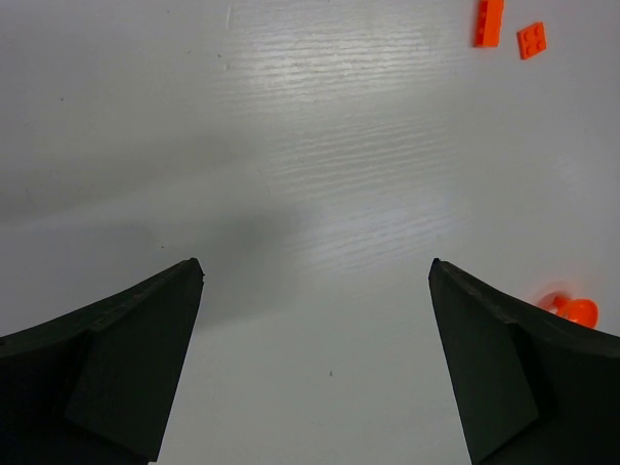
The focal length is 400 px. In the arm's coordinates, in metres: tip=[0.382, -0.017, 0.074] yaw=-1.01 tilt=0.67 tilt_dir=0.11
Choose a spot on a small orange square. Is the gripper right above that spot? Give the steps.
Small orange square: pixel (531, 37)
Where the gripper would land: (276, 222)
Error right in the picture: about 0.151 m
Error up in the picture: about 0.097 m
Picture right, in the arm's axes = (cos(yaw), sin(yaw)) = (cos(-1.01), sin(-1.01)) = (0.532, -0.847)
Picture up, in the arm's axes = (-sin(yaw), cos(yaw)) = (0.847, 0.532)
Move = error right * picture right + error up * picture up = 0.151 * (0.532, -0.847) + 0.097 * (0.847, 0.532) = (0.162, -0.076) m
Target = tip + move = (0.382, -0.017) + (0.162, -0.076) = (0.544, -0.093) m
Distance to move = sqrt(0.162^2 + (-0.076)^2) = 0.179 m
Lined up (within 0.02 m)? 0.179 >= 0.02, so no
